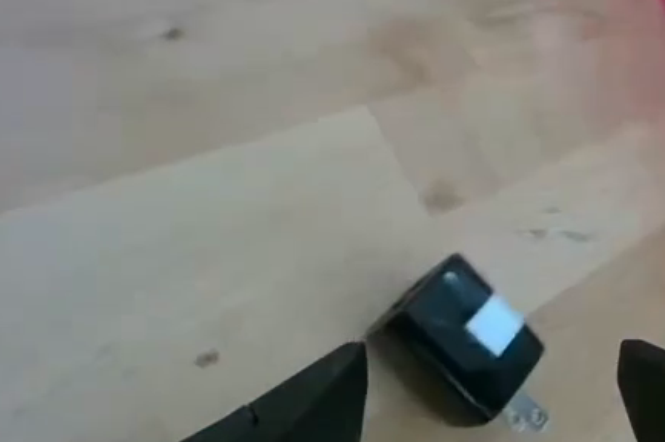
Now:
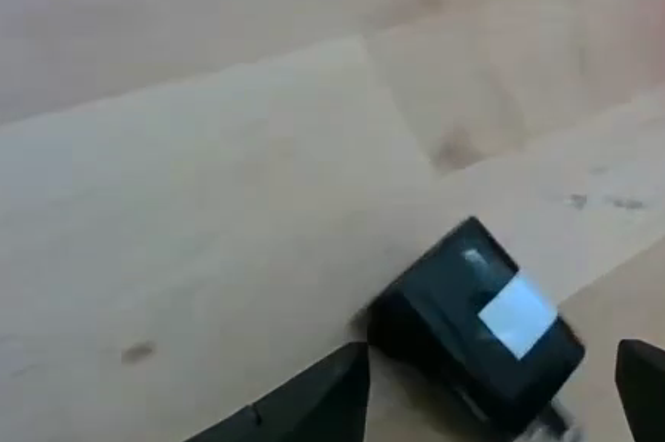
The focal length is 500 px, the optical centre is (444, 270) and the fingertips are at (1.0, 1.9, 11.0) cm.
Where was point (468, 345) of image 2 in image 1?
[457, 349]
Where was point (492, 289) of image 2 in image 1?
[474, 307]
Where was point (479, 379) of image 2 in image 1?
[466, 375]
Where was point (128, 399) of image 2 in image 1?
[199, 395]
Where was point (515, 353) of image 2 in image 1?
[493, 354]
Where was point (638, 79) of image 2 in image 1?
[582, 135]
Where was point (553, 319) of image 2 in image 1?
[520, 328]
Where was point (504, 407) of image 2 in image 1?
[485, 396]
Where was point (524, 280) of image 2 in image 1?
[498, 299]
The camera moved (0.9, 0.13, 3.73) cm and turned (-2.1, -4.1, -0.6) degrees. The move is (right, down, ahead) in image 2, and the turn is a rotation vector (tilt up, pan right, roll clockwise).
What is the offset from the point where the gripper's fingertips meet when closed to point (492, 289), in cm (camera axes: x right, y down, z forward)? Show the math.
In image 1: (474, 307)
Lens distortion: small
Without the rotation = (474, 307) rotated by (2.1, 4.1, 0.6) degrees = (510, 289)
Disparity in x = 510 − 492 = 18 px
Pixels from centre = 510 − 444 = 66 px
Depth = (focal length × move right − pixels from centre × move ahead) / disparity = (500 × 0.9 − 66 × 3.73) / 18 = (450 − 246.18) / 18 = 203.82 / 18 = 11.3 cm
Right of the camera = (x − centre x) × depth / focal length = (492 − 444) × 11.3 / 500 = 1.1 cm
Down from the camera = (y − centre y) × depth / focal length = (289 − 270) × 11.3 / 500 = 0.4 cm
Offset = (right, down, depth) − fingertips = (1.1, 0.4, 11.3) − (1.0, 1.9, 11.0) = (0.1, -1.5, 0.3) cm
Would closing now pinch that exact spot? maybe
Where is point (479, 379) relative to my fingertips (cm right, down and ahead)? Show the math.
In image 1: (466, 375)
Lens distortion: small
Without the rotation = (466, 375) rotated by (2.1, 4.1, 0.6) degrees = (501, 357)
Disparity in x = 501 − 479 = 22 px
Pixels from centre = 501 − 444 = 57 px
Depth = (focal length × move right − pixels from centre × move ahead) / disparity = (500 × 0.9 − 57 × 3.73) / 22 = (450 − 212.61) / 22 = 237.39 / 22 = 10.8 cm
Right of the camera = (x − centre x) × depth / focal length = (479 − 444) × 10.8 / 500 = 0.8 cm
Down from the camera = (y − centre y) × depth / focal length = (379 − 270) × 10.8 / 500 = 2.4 cm
Offset = (right, down, depth) − fingertips = (0.8, 2.4, 10.8) − (1.0, 1.9, 11.0) = (-0.2, 0.5, -0.2) cm
Would closing now pinch that exact spot? yes
